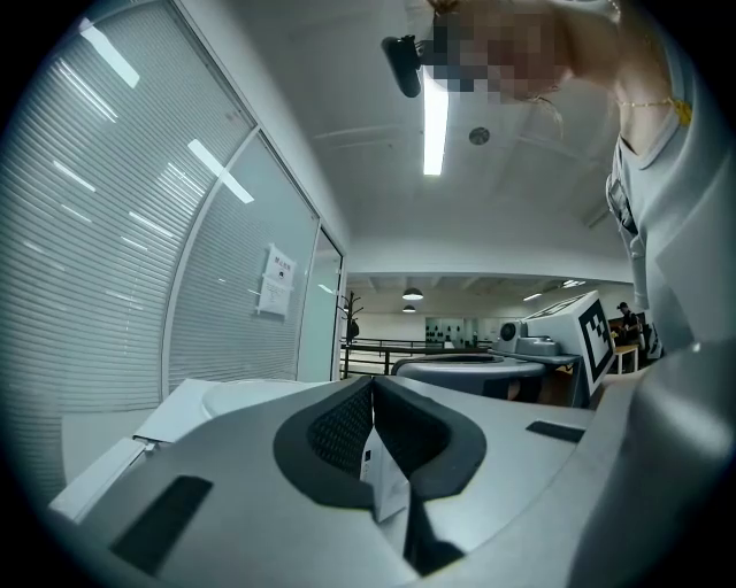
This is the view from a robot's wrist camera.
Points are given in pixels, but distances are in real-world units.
The spot at (342,232) and the spot at (521,242) are 2.82m apart.
The vector from the spot at (503,300) to the spot at (336,293) has a length of 4.24m.
Comparing the spot at (285,335) and the spot at (521,242), the smaller distance from the camera belongs to the spot at (285,335).
The camera's distance to the spot at (503,300) comes out to 3.90m.
The depth of the spot at (336,293) is 2.36m.
In this image, the depth of the spot at (446,230) is roughly 2.49m.
The camera depth at the spot at (438,225) is 2.53m.
The z-distance from the camera to the spot at (342,232) is 2.37m.
